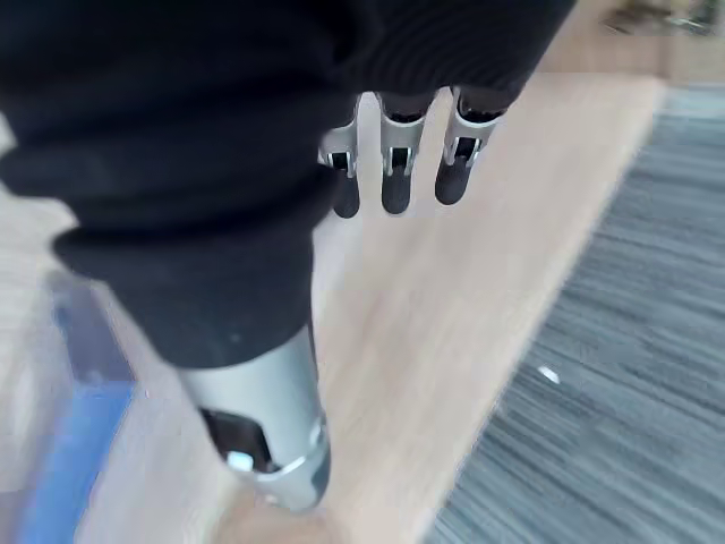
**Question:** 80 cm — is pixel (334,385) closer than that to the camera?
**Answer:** yes

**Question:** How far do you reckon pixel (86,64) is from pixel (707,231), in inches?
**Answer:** roughly 23.8 in

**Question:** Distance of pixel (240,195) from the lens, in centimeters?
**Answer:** roughly 4.9 cm

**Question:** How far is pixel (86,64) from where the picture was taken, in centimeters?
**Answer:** roughly 3.7 cm

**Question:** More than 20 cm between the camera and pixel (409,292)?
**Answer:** yes

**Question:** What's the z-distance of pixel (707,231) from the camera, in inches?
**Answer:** roughly 16.5 in

